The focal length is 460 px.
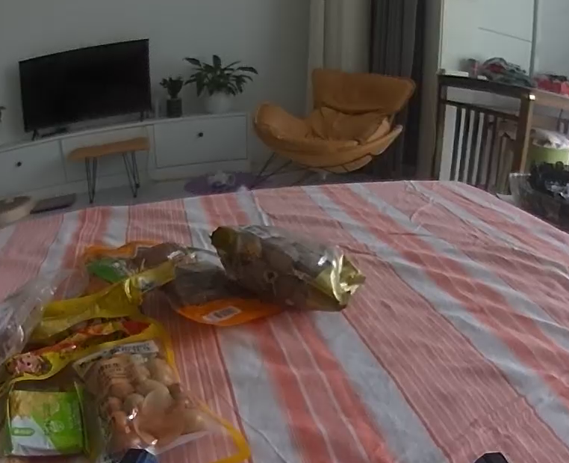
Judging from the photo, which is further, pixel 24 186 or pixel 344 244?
pixel 24 186

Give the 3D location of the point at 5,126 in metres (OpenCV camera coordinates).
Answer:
(-1.838, -0.799, 2.631)

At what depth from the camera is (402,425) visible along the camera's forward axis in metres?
0.254

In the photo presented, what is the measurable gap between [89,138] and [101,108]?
242 millimetres

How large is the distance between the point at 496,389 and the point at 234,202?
0.485 meters

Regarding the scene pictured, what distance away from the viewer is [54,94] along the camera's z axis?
2652 mm

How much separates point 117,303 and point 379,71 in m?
2.724

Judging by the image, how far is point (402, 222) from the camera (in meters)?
0.598

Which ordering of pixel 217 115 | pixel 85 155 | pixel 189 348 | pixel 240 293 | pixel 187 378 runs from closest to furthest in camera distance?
1. pixel 187 378
2. pixel 189 348
3. pixel 240 293
4. pixel 85 155
5. pixel 217 115

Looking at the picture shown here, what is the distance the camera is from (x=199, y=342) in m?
0.344

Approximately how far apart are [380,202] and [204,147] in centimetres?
233.3

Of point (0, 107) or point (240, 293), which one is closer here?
point (240, 293)

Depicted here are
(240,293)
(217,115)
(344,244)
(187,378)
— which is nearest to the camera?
(187,378)

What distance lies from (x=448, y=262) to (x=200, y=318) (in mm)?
277

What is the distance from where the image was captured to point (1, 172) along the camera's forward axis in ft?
8.387

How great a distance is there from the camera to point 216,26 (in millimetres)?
2815

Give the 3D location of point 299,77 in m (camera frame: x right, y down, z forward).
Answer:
(0.092, -1.062, 3.041)

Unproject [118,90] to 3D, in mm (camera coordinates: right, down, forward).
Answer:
(-1061, -947, 2766)

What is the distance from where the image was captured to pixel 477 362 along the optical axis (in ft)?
1.018

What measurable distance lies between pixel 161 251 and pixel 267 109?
1882mm

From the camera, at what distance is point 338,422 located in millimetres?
259

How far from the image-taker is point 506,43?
8.159ft

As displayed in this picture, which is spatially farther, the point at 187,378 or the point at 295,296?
the point at 295,296
